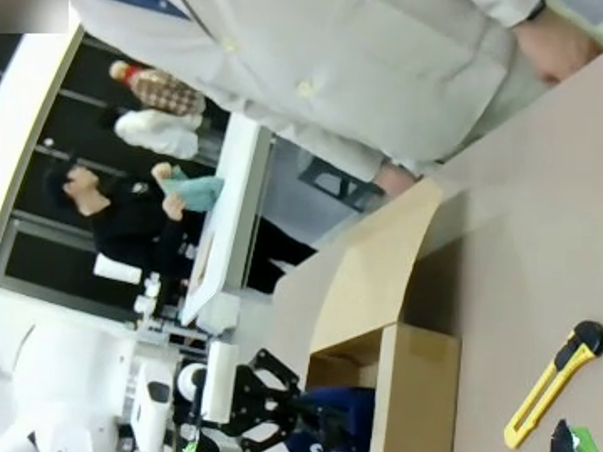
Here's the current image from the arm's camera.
Question: From where this photo was taken, how far away is the point at (479, 136)? Answer in a sentence.
Answer: That's 86.0 centimetres.

Question: Which is farther out, the point at (376, 253) or the point at (74, 354)? Tell me briefly.
Answer: The point at (376, 253), I'd say.

Question: Check: the point at (317, 431) nearer than 40 centimetres to camera? Reply YES or NO.
Answer: NO.

Question: How far is the point at (335, 81) from me, looking through this camera? Tell me briefly.
Answer: Close to 80.6 centimetres.

Question: How far off is the point at (25, 310) from whoever took this picture? Tell me briefly.
Answer: Estimated at 581.5 centimetres.

Question: dist the point at (225, 404) to the point at (376, 253)? Tell me briefly.
Answer: Looks like 31.5 centimetres.

